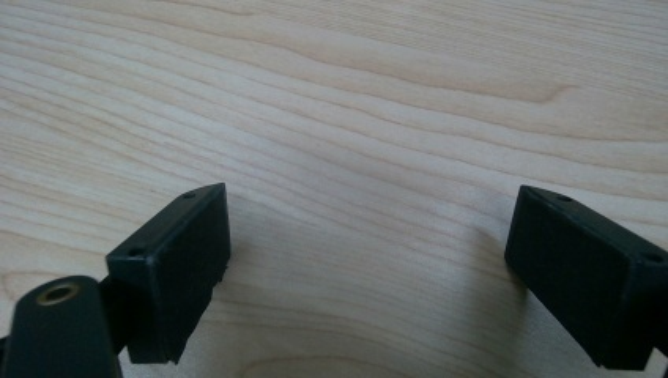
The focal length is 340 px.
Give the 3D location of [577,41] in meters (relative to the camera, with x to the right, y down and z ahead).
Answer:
(0.104, -0.062, 0.144)

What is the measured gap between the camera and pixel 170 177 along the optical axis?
0.386 feet

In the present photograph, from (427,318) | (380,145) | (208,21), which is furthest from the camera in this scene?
(208,21)

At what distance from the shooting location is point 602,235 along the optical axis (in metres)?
0.07

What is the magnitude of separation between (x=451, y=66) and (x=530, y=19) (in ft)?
0.16

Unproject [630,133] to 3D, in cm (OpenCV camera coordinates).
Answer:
(11.0, -2.1, 12.6)

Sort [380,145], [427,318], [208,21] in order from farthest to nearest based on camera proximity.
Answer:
[208,21] → [380,145] → [427,318]

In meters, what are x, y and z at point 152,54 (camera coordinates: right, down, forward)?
(-0.075, -0.056, 0.141)

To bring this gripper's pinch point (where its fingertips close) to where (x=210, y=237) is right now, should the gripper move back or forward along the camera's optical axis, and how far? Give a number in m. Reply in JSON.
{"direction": "back", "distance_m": 0.031}

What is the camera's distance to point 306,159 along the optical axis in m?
0.12

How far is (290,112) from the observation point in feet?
0.42

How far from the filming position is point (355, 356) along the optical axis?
3.84 inches

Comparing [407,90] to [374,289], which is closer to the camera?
[374,289]

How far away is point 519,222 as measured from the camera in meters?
0.09

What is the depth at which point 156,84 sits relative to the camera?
133 millimetres

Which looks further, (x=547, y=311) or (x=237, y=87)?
(x=237, y=87)

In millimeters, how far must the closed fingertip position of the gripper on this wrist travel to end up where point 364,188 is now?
8

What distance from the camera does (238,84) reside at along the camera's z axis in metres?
0.13

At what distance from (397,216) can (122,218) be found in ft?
0.30

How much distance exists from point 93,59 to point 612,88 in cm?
21.0

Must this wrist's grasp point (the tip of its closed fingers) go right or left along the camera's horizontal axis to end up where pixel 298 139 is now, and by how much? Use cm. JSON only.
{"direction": "left", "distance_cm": 2.1}

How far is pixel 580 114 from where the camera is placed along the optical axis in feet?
0.42

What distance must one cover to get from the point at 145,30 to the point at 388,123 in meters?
0.11

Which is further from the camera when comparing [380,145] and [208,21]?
[208,21]

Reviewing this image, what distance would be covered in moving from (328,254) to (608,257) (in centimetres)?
6.9

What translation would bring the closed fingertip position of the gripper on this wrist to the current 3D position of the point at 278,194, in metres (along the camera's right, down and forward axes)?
(-0.027, -0.005, 0.003)

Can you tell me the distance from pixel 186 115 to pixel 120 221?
43mm
